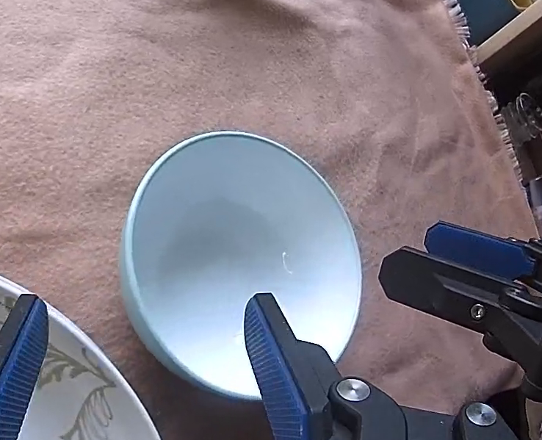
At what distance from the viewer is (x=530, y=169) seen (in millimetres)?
529

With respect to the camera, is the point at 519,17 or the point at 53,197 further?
the point at 519,17

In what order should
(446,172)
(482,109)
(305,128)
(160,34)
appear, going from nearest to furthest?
(160,34) < (305,128) < (446,172) < (482,109)

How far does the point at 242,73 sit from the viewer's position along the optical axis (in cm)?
27.9

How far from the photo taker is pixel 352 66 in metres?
0.352

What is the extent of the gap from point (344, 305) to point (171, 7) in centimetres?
20.6

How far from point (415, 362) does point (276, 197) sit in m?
0.175

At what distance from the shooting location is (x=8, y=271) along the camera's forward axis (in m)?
0.162

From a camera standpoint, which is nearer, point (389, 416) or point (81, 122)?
point (389, 416)

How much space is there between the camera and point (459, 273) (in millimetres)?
139

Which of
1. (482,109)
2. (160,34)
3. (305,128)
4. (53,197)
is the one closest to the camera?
(53,197)

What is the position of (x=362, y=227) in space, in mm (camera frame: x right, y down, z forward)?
(62, 5, 298)

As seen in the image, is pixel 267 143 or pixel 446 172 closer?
pixel 267 143

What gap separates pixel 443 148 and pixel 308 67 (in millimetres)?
160

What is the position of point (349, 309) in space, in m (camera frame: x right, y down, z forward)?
(0.035, 0.038, 0.192)

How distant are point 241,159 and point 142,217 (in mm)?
54

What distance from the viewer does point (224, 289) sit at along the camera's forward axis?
0.656 ft

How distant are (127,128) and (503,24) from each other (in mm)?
481

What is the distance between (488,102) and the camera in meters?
0.463

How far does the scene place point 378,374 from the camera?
0.892 feet

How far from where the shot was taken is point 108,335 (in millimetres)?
180

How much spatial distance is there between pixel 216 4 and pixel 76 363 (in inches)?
9.81

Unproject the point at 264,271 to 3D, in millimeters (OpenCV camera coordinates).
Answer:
(-2, 24, 208)
